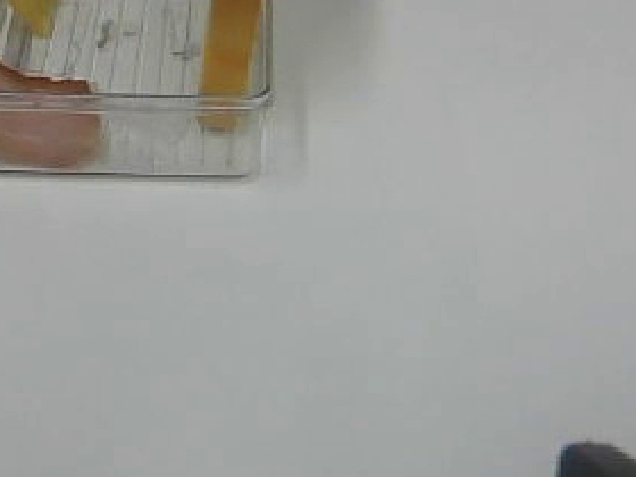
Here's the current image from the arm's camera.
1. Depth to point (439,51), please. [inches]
21.0
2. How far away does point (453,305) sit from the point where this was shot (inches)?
17.3
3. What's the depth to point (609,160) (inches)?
19.5
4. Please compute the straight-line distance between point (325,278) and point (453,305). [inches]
1.9
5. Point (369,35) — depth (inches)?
21.2
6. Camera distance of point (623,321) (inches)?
17.4
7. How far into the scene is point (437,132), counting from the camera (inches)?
19.7
